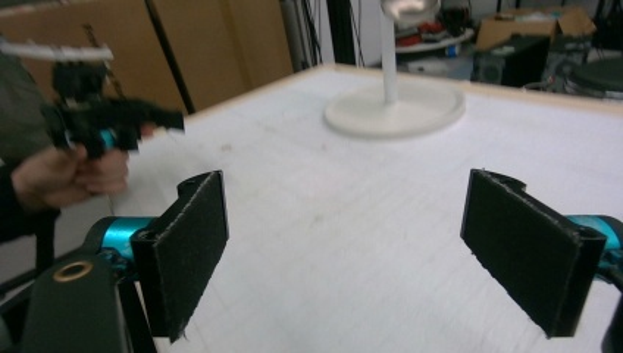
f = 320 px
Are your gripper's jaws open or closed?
Open
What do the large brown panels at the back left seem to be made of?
They seem to be made of cardboard.
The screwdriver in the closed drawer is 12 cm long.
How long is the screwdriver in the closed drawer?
The screwdriver in the closed drawer is 12 cm long.
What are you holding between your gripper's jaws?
Nothing
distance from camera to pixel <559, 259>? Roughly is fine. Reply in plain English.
It's roughly 6cm from the lens.
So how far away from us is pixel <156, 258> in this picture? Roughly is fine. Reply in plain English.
It's roughly 6cm from the lens.
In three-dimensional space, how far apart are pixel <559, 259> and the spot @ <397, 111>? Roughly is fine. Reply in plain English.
I get 41cm.
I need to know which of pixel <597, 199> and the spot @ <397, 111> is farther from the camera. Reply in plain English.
The more distant is the spot @ <397, 111>.
